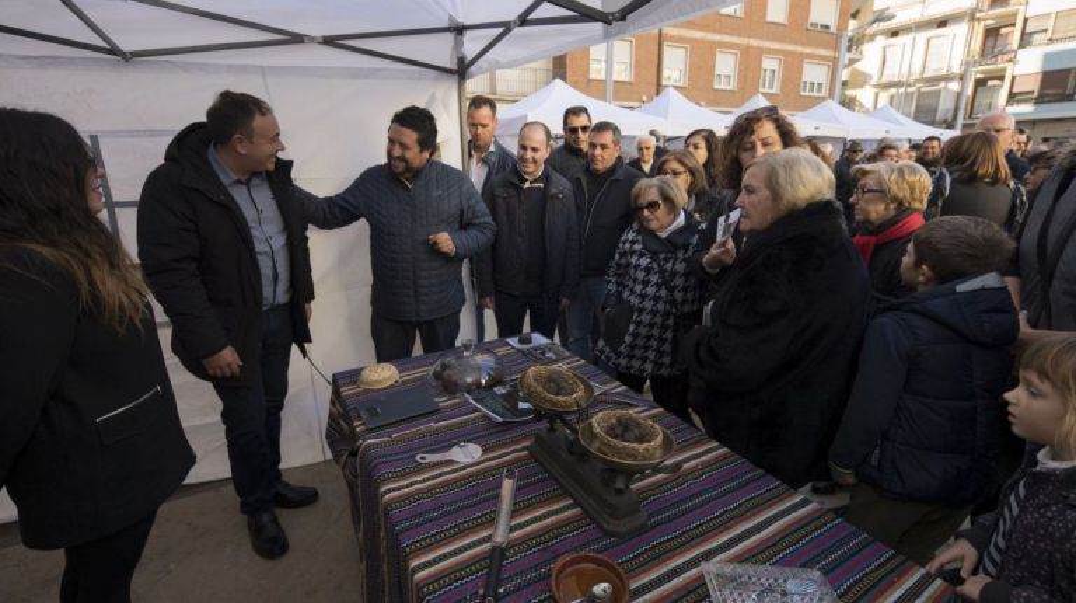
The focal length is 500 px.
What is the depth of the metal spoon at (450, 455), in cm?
144.0
